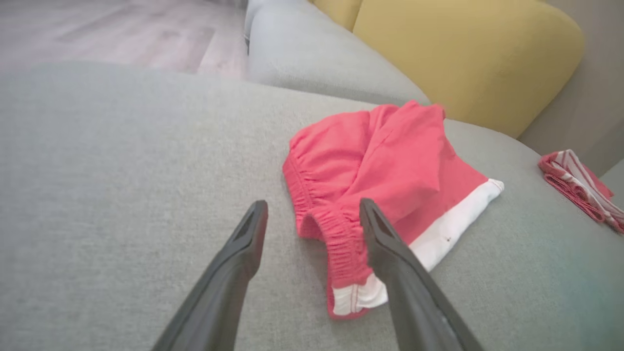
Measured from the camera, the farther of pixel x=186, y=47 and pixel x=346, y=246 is pixel x=186, y=47.
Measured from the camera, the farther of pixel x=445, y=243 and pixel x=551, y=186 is pixel x=551, y=186.
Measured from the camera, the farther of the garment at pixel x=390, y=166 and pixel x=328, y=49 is pixel x=328, y=49.
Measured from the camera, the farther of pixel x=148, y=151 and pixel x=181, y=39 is pixel x=181, y=39.
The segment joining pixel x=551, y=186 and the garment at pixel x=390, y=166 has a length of 15.8 in.
